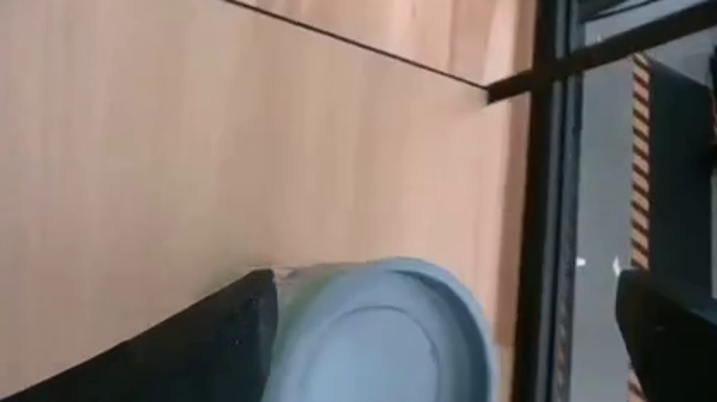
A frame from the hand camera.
Figure out the depth difference between the spot at (702, 175) and the closer spot at (485, 277)
(in m)

1.64 m.

Of the spot at (673, 254) and the spot at (365, 0), which is a longer way from the camera?

The spot at (673, 254).

What is the distance between the camera and the spot at (692, 226) (m)?

1.88 m.

depth of the spot at (623, 72)
(in m)

1.77 m.

What distance is the spot at (238, 262) from the camera at (m)?

0.20 m.

